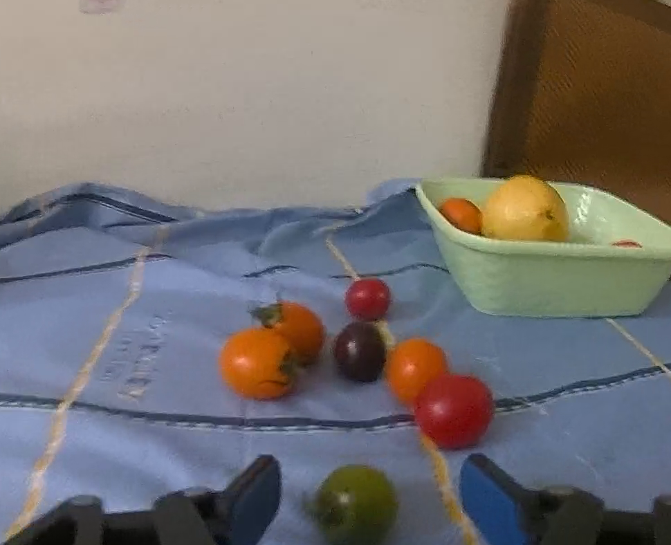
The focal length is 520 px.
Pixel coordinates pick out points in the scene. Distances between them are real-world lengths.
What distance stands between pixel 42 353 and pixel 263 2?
0.314 meters

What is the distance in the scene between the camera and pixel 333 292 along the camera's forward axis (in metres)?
0.322

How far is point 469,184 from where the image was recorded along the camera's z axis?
41.7cm

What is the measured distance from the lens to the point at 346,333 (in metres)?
0.236

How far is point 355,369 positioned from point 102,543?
0.163 m

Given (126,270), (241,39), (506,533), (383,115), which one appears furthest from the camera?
(383,115)

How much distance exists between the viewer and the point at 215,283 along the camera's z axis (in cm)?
32.4

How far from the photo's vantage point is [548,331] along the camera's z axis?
28.5 cm

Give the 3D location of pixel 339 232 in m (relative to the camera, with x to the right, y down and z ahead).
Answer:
(0.003, -0.034, 0.442)

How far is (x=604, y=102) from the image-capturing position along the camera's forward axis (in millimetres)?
447

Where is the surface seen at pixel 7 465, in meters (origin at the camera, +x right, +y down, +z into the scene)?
(-0.135, 0.071, 0.166)

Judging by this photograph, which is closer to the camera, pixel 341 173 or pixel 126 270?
pixel 126 270

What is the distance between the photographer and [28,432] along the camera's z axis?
0.185 meters

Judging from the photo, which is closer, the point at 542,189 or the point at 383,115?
the point at 542,189

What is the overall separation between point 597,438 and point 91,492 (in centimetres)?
20.8

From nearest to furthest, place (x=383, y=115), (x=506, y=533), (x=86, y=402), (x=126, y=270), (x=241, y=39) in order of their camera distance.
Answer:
(x=506, y=533) < (x=86, y=402) < (x=126, y=270) < (x=241, y=39) < (x=383, y=115)

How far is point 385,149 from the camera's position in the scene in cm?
45.9

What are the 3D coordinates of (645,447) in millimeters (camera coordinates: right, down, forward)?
(137, 74, 188)

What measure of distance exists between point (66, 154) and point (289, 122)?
0.647 feet

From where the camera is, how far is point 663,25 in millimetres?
420

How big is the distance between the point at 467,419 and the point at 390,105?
1.084 feet

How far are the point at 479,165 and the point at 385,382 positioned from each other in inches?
12.34
